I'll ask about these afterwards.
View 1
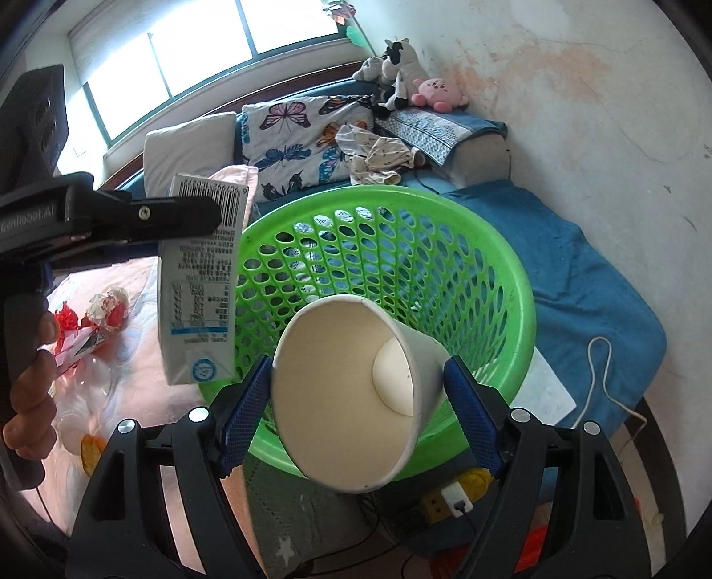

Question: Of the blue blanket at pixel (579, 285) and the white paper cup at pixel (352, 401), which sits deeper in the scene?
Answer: The blue blanket.

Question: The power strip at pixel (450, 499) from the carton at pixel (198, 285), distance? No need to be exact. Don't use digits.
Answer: Thirty-seven centimetres.

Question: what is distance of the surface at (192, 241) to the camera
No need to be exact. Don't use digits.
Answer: Eleven centimetres.

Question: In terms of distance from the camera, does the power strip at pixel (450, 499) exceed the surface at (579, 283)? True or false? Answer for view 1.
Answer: False.

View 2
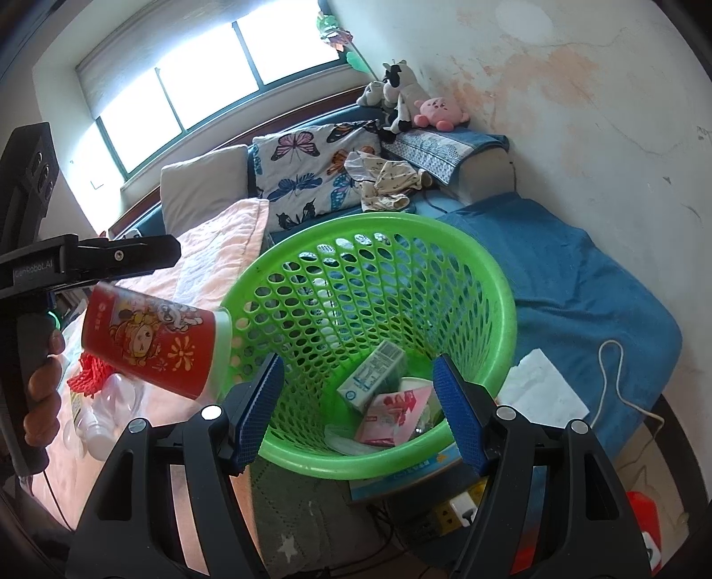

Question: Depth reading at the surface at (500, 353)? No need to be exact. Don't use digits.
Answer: Sixteen centimetres.

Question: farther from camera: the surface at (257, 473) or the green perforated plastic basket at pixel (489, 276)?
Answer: The green perforated plastic basket at pixel (489, 276).

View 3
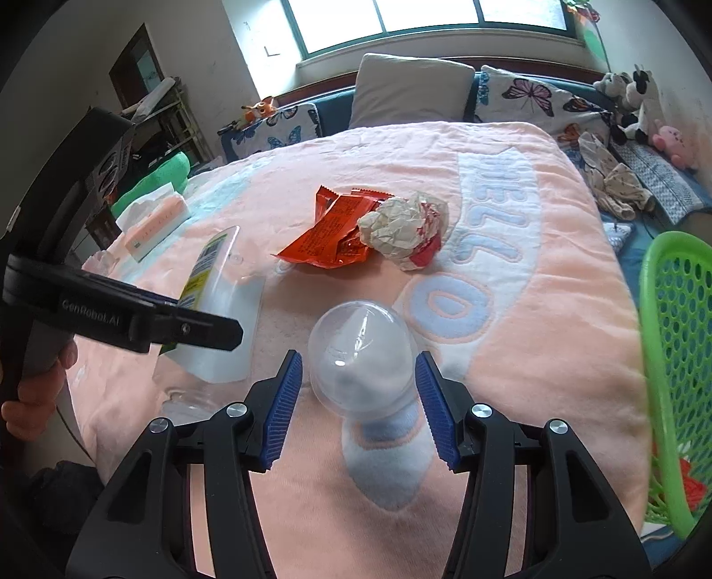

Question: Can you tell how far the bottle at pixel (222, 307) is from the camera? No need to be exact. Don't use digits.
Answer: Sixteen centimetres.

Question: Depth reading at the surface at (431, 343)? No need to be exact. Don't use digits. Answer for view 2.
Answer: Thirty-eight centimetres.

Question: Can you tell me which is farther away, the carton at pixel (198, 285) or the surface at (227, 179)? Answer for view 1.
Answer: The surface at (227, 179).

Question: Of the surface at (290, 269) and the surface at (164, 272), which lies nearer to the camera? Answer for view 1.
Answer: The surface at (164, 272).

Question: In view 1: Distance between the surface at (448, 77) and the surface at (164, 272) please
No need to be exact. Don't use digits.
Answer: One hundred eighteen centimetres.

